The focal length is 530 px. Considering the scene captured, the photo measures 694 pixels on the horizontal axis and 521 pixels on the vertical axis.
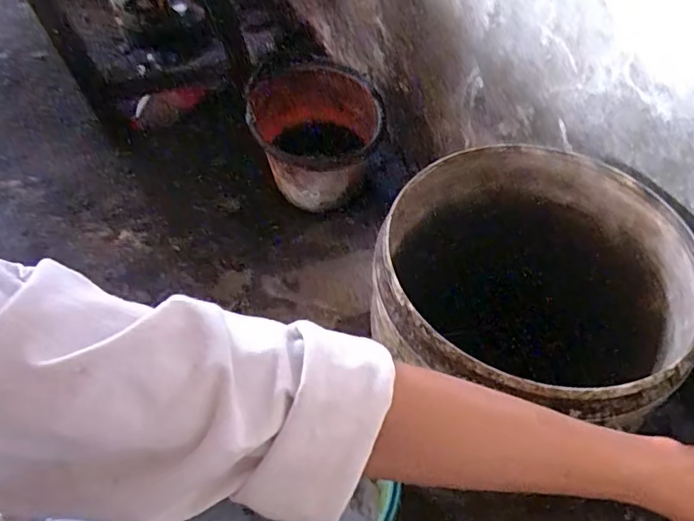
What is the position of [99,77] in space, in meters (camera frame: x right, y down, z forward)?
(-0.597, -0.444, 1.329)

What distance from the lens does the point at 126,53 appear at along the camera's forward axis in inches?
61.57

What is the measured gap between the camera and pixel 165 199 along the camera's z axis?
4.347 ft

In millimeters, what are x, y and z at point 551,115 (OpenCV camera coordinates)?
(276, -195, 688)

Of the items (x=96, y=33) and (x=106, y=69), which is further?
(x=96, y=33)

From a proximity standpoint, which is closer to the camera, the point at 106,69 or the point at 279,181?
the point at 279,181

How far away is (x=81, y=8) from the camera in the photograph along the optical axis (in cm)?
153.5

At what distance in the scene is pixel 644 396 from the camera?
1.330 ft

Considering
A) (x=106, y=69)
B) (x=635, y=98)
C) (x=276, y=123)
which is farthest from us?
(x=106, y=69)

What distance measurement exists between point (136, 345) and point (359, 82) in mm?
907

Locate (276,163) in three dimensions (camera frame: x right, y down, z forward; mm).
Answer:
(-132, -187, 1023)

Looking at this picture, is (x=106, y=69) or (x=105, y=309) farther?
(x=106, y=69)

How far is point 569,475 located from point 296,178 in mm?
776

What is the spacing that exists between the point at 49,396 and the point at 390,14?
1020 mm

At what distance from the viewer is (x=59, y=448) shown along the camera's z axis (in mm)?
238

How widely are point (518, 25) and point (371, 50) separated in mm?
488

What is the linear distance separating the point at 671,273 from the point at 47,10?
1.535 meters

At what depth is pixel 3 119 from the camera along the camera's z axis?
1.371 metres

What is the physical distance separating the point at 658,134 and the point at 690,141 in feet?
0.126

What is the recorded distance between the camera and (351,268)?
45.09 inches

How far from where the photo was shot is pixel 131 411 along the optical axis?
9.30 inches

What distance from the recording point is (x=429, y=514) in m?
0.743

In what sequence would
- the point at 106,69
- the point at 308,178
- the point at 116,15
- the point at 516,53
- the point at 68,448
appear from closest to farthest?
the point at 68,448 < the point at 516,53 < the point at 308,178 < the point at 106,69 < the point at 116,15
